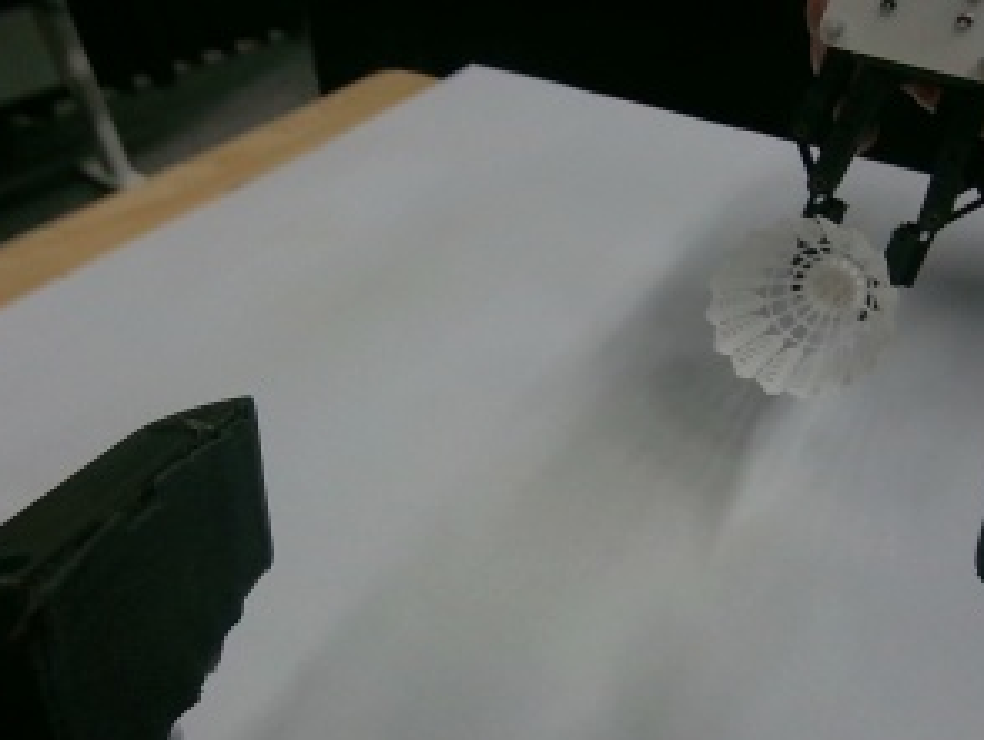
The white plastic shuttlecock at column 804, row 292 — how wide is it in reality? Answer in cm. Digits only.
6.8
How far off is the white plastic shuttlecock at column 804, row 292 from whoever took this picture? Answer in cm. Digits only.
28.2
